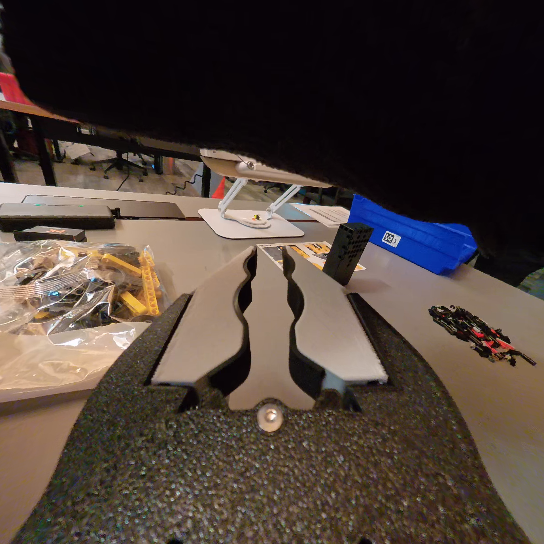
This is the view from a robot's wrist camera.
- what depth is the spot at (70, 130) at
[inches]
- around 48.3 in
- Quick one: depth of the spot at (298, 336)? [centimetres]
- around 7.6 cm
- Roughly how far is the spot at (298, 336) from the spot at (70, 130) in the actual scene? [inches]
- around 69.6 in
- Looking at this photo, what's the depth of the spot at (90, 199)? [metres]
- around 0.465 m
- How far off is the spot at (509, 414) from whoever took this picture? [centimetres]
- around 23.3 cm
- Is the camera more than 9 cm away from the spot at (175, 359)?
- no
